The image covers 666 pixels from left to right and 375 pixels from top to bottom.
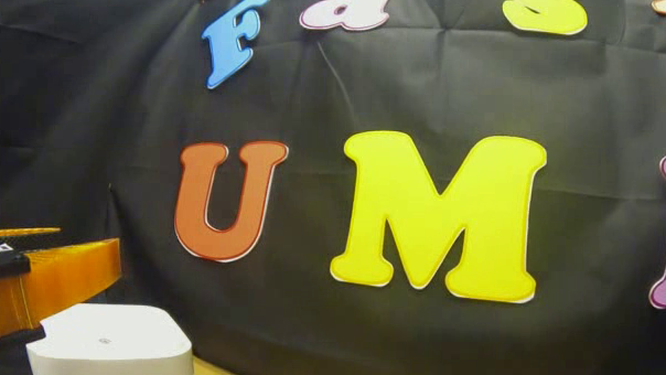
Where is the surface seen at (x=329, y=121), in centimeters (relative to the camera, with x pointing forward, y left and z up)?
(72.4, 1.0, 15.6)

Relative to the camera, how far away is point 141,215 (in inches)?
36.95

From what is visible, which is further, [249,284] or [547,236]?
[249,284]

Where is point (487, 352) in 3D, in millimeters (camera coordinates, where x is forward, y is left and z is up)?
(469, -248, -298)

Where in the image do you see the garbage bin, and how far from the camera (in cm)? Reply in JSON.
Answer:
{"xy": [113, 371], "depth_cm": 28.3}

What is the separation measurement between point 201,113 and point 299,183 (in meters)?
0.45

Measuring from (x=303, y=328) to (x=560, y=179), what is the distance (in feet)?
1.84

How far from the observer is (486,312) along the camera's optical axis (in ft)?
1.59

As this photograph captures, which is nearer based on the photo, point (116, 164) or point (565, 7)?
point (565, 7)

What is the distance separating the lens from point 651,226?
0.38m

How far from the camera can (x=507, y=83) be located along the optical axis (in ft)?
1.84

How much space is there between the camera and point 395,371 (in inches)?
21.26

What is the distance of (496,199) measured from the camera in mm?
517

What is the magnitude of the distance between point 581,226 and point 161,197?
99.1cm

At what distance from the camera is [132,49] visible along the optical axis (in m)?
1.03

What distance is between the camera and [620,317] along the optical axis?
378 millimetres

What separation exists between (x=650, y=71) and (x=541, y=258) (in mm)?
482

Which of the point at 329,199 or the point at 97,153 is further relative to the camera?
the point at 97,153
